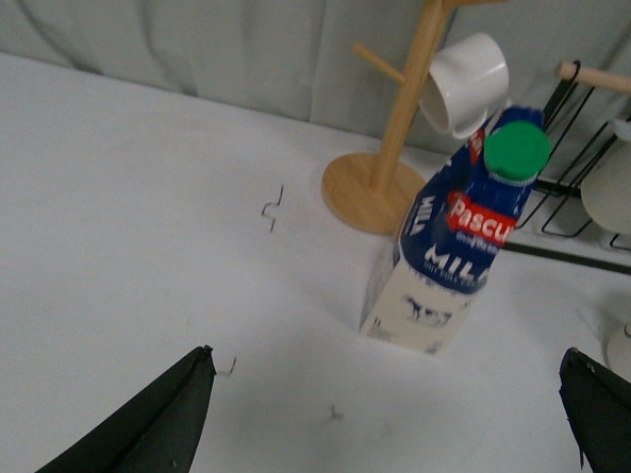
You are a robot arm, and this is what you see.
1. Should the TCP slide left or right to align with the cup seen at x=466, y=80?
Right
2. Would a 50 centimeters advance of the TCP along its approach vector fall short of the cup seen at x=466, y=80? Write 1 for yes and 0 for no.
0
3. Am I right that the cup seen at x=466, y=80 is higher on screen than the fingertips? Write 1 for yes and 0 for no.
1
